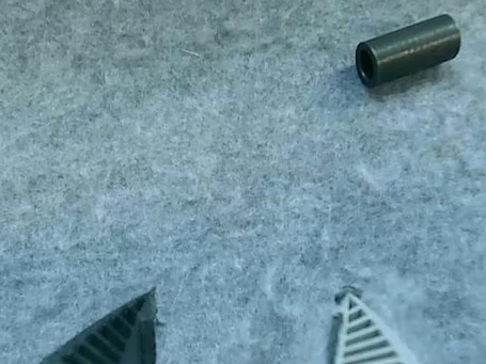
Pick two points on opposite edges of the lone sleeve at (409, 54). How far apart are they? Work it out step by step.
Physical size ≈ 1.7 cm
Edge pixels: (400, 29), (415, 71)
Size in pixels = √((415 - 400)² + (71 - 29)²) = 45 px
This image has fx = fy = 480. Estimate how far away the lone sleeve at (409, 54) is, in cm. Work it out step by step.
Depth = focal length × physical size / size in pixels = 480 × 1.7 / 45 = 18.1 cm
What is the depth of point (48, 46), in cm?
21.7
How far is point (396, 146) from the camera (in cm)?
19.1
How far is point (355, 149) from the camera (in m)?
0.193
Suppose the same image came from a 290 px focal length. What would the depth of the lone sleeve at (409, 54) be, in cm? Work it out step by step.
Depth = focal length × physical size / size in pixels = 290 × 1.7 / 45 = 11.0 cm
